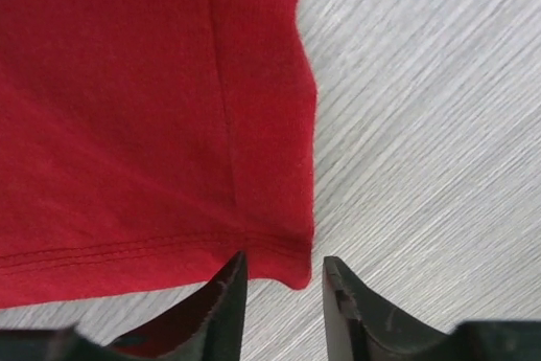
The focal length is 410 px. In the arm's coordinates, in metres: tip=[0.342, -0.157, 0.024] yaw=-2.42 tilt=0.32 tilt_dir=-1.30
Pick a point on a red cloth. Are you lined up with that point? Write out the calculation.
Red cloth: at (139, 92)
Where the gripper would land: (283, 244)
Error right in the picture ≈ -0.041 m
Error up in the picture ≈ 0.060 m
Picture right, in the arm's axes = (cos(yaw), sin(yaw)) = (cos(-2.42), sin(-2.42)) = (-0.751, -0.661)
Picture up, in the arm's axes = (-sin(yaw), cos(yaw)) = (0.661, -0.751)
Move = error right × picture right + error up × picture up = -0.041 × (-0.751, -0.661) + 0.060 × (0.661, -0.751) = (0.070, -0.018) m
Target = tip + move = (0.342, -0.157) + (0.070, -0.018) = (0.412, -0.175) m
Length of the move = √(0.070² + (-0.018)²) = 0.072 m
Lined up (within 0.02 m)? 0.072 ≥ 0.02, so no
